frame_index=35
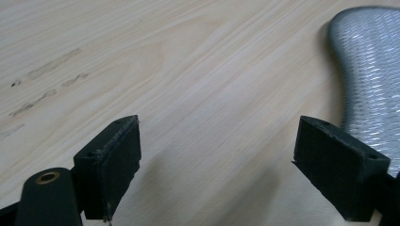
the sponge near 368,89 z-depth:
5.0 inches
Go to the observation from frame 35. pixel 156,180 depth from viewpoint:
4.4 inches
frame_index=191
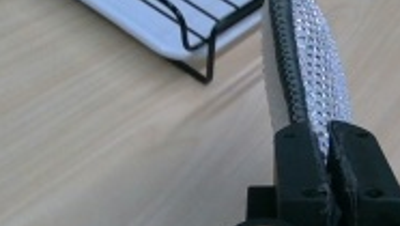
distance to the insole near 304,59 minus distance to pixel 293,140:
1.5 inches
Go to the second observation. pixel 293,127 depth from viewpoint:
4.2 inches
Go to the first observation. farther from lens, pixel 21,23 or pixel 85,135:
pixel 21,23
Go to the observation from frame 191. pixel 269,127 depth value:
10.4 inches
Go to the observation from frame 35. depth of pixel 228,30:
6.7 inches
